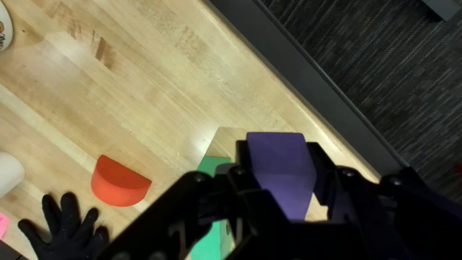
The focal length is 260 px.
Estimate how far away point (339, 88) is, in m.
1.287
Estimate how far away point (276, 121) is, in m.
0.305
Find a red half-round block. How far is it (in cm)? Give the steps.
Position in the image: (121, 184)
Edges: (93, 172), (142, 199)
Apparent size = √((142 − 93)² + (199 − 172)²) = 56 px
True size ≈ 7.5 cm
Depth = focal length × true size / apparent size = 260 × 7.5 / 56 = 34.8 cm
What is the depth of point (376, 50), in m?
1.187
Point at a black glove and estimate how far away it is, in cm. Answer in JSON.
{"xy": [67, 231], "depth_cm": 43.0}
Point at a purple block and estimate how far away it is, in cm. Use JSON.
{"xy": [281, 162], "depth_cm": 14.7}
